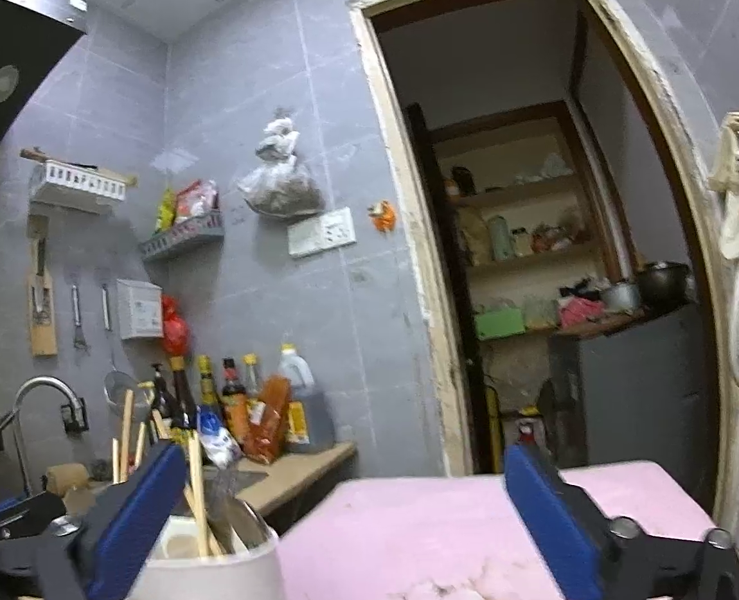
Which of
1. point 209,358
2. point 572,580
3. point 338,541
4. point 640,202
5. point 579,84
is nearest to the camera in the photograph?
point 572,580

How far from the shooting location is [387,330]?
0.89 metres

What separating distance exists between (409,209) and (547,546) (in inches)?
33.98

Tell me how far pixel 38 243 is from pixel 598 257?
2380 mm

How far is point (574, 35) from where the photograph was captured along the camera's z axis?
133.6cm

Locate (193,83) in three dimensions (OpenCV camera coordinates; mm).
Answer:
(-611, -795, 1170)

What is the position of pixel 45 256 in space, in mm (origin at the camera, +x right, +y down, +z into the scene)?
(-786, -125, 727)

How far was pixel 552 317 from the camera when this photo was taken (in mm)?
1901

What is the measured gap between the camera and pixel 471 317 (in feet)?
5.49

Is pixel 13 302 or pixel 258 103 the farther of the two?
pixel 258 103

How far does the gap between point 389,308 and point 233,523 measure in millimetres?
717

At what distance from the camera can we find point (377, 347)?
2.943 ft

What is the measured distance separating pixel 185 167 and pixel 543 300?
1803mm

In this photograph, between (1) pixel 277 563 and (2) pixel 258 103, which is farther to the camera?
(2) pixel 258 103

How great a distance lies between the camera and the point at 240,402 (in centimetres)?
94.8

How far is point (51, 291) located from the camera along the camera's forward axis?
721 mm

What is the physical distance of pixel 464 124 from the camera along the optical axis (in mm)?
2081

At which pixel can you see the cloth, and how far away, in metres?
[441,518], 0.408 metres
